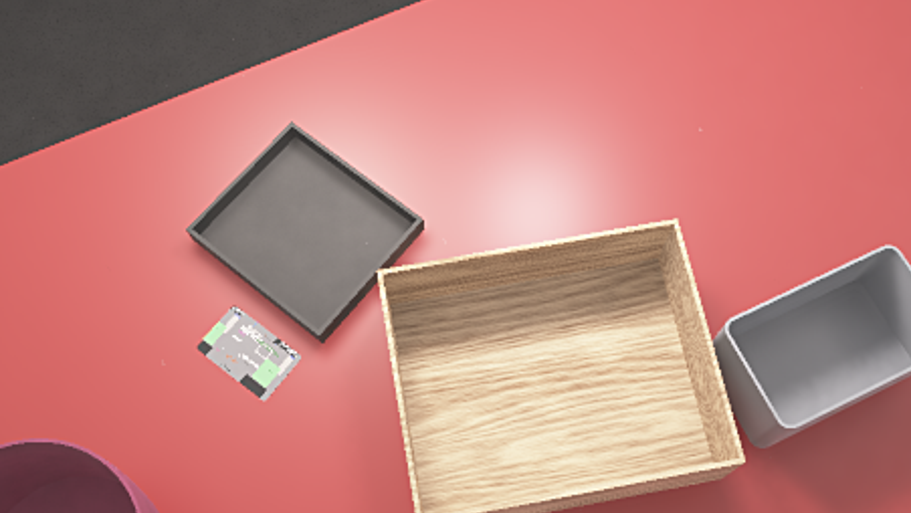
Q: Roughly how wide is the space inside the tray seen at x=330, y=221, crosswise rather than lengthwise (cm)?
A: 14
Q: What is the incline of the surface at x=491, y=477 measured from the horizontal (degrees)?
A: 0
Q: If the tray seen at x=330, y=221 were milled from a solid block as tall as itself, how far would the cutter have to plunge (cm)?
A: 2
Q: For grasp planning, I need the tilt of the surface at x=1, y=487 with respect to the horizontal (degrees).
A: 83
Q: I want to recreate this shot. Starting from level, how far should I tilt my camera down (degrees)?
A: 68
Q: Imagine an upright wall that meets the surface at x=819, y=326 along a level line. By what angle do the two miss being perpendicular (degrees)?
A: 0
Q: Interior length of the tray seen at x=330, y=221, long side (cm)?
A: 16
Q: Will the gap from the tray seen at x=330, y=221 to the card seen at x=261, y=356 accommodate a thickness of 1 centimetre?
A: yes
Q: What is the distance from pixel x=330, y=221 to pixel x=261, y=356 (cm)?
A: 15
